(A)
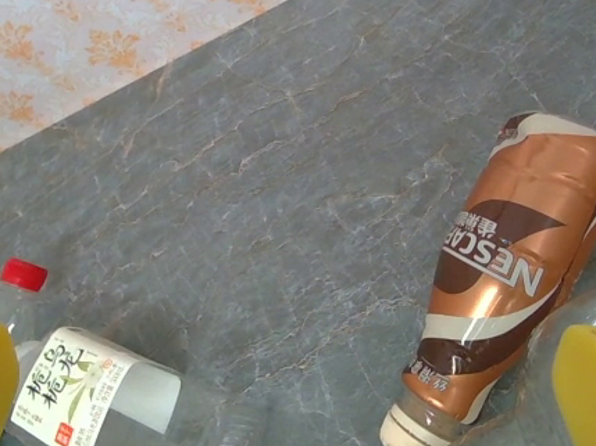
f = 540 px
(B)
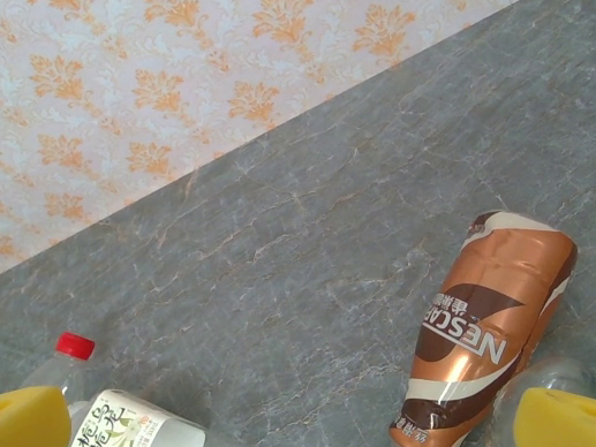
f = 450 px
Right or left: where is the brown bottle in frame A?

right

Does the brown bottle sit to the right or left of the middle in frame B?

right

